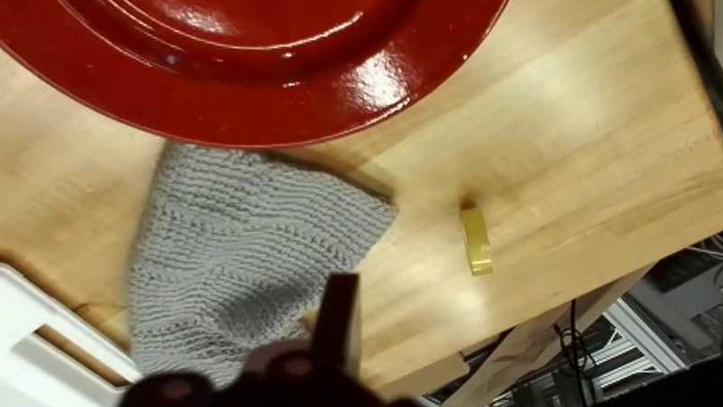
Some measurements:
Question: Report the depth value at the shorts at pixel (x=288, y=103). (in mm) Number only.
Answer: not visible

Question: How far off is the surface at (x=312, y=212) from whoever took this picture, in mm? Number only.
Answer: 426

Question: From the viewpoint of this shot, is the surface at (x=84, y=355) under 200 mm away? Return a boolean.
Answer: false

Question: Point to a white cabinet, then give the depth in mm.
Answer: no white cabinet in view

